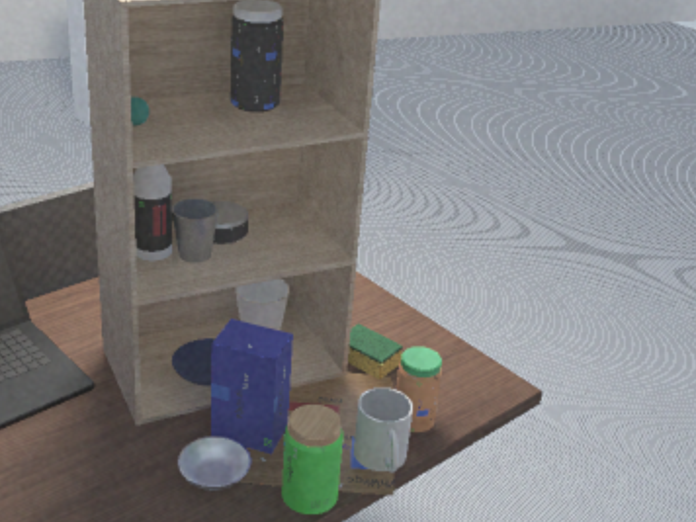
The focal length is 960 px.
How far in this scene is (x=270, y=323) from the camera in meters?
1.57

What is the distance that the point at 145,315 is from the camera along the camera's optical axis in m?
1.57

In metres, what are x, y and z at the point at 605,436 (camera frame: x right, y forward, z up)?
(0.630, 2.423, -0.432)

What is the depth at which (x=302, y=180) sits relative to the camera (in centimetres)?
156.3

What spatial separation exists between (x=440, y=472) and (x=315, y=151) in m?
1.05

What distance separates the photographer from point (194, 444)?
135.2 cm

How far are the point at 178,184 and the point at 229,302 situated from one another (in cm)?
25.2

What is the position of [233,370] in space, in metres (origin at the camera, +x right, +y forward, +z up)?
(-0.159, 1.329, -0.151)

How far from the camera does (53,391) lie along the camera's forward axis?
144.2cm

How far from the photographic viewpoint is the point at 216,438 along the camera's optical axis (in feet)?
4.47

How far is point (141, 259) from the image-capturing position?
55.07 inches

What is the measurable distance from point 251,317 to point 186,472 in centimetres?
31.8

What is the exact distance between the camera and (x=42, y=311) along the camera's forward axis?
1.64 metres

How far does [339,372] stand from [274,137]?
0.43 meters

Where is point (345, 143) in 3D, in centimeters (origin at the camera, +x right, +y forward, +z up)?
(-0.6, 139.6, 17.1)

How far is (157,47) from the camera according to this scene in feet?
4.43

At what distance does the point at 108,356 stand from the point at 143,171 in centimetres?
35.3
